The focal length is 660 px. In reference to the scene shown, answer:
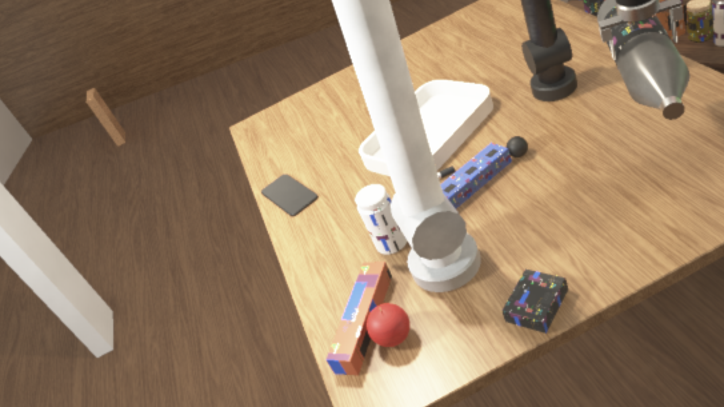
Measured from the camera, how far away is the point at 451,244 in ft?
3.57

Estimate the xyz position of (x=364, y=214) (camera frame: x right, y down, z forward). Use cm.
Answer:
(0.6, 1.9, 119.4)

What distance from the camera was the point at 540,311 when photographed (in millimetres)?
1004

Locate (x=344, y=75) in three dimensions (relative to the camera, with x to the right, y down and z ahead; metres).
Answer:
(-0.048, -0.364, 1.877)

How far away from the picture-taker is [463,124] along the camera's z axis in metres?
1.43

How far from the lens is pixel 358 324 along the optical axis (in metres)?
1.10

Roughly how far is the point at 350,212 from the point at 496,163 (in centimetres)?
31.8

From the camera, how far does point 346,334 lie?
3.583 ft

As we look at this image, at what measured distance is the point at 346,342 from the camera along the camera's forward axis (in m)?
1.08

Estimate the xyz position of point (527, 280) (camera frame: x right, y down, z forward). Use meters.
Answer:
(0.262, 0.122, 1.057)

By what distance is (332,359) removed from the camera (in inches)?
41.82

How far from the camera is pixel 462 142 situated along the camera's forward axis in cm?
143.7

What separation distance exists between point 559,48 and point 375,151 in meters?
0.46

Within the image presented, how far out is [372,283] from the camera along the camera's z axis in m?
1.16
